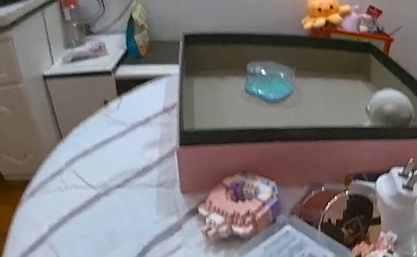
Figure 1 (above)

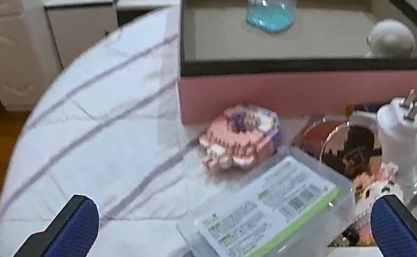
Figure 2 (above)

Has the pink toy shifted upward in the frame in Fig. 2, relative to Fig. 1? yes
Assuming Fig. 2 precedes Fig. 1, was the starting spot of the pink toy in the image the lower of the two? no
